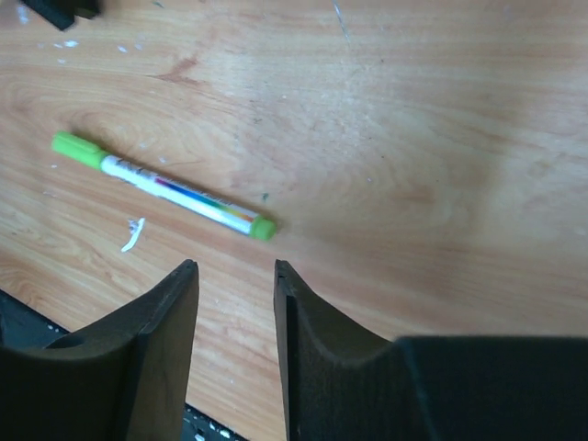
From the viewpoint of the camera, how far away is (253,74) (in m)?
0.152

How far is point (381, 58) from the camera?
13.0cm

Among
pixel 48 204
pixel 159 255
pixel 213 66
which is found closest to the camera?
pixel 213 66

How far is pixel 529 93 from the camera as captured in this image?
11.7 centimetres

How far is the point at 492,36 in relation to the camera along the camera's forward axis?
0.116 m

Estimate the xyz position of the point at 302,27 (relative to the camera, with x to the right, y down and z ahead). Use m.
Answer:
(0.003, -0.067, 0.137)

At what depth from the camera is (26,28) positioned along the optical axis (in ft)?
0.659

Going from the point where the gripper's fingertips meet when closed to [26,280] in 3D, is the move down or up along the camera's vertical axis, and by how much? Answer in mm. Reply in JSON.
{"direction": "down", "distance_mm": 31}

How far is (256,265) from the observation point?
0.184m

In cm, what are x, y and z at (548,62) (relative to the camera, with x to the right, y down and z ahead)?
(6.8, -4.3, 11.3)

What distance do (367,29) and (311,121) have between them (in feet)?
0.116

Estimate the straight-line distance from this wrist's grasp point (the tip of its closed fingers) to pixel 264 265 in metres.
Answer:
0.035

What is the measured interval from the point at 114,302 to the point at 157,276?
0.055 metres

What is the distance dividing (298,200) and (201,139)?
0.052 metres

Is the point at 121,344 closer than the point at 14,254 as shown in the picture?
Yes

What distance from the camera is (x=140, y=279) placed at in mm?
229

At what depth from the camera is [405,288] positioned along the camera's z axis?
15.4cm

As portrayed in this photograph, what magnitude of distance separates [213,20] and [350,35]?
0.185ft

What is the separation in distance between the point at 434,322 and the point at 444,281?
0.018 metres

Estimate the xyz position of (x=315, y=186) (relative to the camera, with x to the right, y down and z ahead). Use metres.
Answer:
(0.008, -0.013, 0.156)

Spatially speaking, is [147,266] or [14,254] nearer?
[147,266]

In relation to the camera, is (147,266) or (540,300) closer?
(540,300)

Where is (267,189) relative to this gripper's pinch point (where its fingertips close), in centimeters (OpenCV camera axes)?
(1.1, -3.1, 1.9)

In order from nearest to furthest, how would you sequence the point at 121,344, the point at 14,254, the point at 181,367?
the point at 121,344
the point at 181,367
the point at 14,254

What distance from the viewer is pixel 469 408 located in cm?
3.3

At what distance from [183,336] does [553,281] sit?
0.116 meters

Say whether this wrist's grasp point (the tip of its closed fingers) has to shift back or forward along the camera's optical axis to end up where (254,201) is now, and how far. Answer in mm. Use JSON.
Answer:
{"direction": "forward", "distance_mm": 24}
